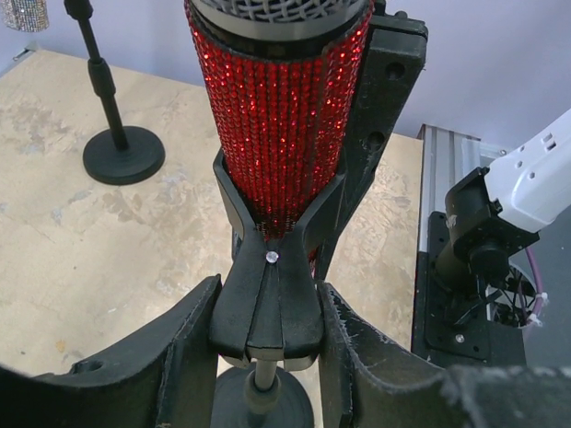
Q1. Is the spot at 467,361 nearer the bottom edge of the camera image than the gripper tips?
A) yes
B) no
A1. A

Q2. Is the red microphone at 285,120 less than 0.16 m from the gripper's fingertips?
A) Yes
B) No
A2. A

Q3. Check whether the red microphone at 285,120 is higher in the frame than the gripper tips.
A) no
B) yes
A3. B

